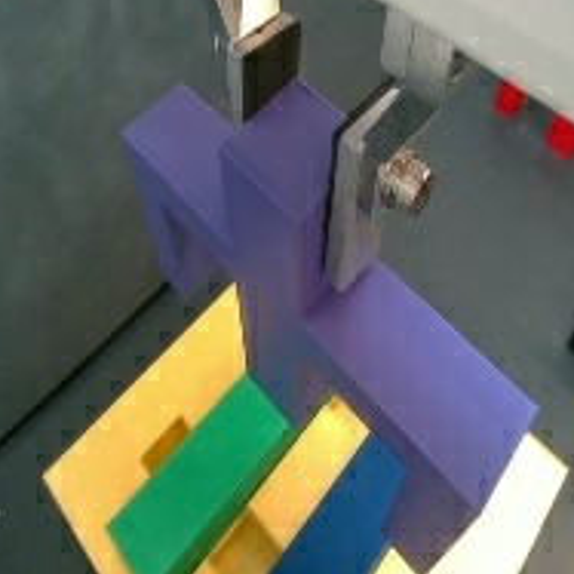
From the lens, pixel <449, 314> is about 0.419 m away.
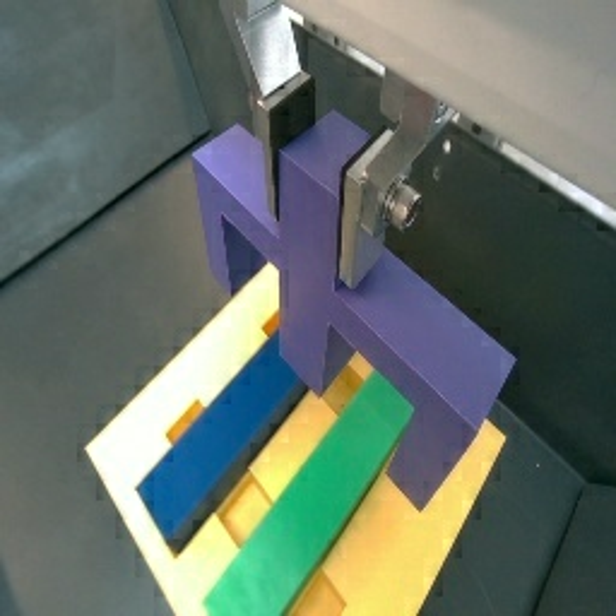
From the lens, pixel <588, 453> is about 0.319 m away.
